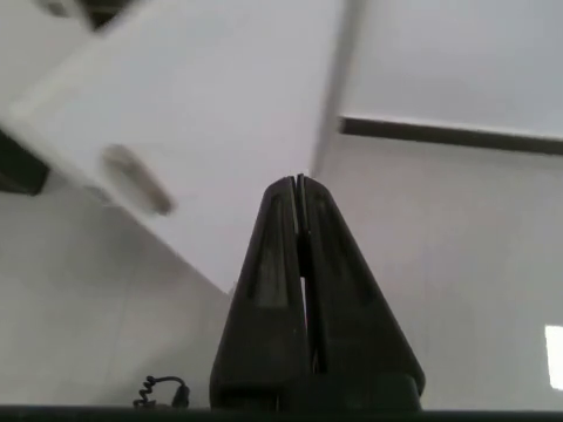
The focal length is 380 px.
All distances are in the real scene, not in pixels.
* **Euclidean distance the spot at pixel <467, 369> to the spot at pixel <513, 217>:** 389mm
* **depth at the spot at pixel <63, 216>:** 1003mm
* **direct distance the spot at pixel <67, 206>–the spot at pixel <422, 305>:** 944mm
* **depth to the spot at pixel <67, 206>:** 1011mm
